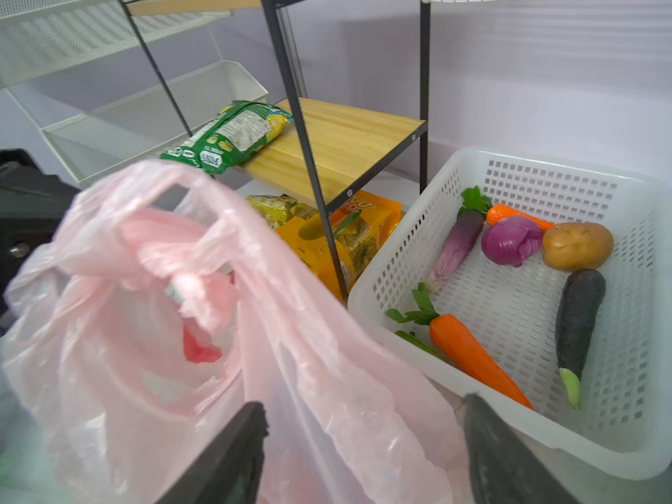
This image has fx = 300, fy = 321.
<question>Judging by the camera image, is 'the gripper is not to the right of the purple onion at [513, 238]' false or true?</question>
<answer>true</answer>
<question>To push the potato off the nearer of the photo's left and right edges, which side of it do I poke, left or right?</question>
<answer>left</answer>
